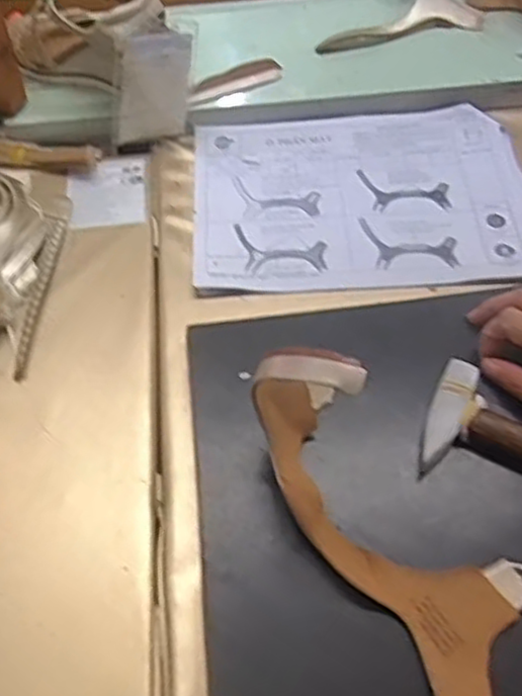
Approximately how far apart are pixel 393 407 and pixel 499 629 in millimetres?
149

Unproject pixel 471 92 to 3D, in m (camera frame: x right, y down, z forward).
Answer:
(0.208, -0.254, 0.708)

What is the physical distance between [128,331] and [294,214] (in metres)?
0.19

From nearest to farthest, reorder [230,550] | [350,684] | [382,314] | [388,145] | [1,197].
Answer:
[350,684]
[230,550]
[382,314]
[1,197]
[388,145]

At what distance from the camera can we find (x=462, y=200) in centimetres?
65.3

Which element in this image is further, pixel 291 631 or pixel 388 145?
pixel 388 145

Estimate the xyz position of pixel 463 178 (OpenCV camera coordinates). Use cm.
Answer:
(18.7, -15.8, 66.8)

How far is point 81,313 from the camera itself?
58.9 cm

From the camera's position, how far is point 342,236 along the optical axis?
0.64 metres

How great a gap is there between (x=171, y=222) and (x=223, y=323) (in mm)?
141

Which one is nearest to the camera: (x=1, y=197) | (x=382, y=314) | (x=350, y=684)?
(x=350, y=684)

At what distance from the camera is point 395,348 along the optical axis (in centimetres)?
54.6

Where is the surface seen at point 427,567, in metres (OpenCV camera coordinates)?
(0.101, 0.133, 0.466)

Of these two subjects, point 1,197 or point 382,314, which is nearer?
point 382,314

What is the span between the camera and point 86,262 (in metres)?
0.62

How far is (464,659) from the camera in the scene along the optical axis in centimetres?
43.3

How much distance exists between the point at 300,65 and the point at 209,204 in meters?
0.19

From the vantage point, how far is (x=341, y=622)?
1.457 ft

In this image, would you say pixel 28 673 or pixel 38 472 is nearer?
pixel 28 673

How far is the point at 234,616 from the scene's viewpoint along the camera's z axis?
456mm

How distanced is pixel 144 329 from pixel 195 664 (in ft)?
0.81

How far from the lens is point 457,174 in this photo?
0.67m

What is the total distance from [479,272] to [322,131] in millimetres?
213
